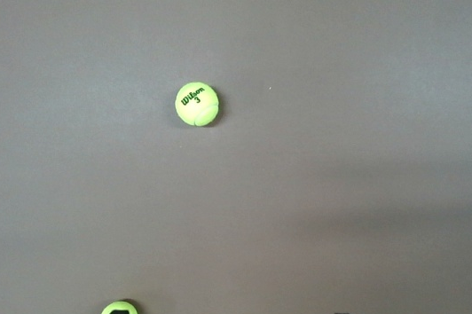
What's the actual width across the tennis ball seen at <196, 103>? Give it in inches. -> About 2.7 inches
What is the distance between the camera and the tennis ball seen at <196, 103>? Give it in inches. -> About 20.8 inches
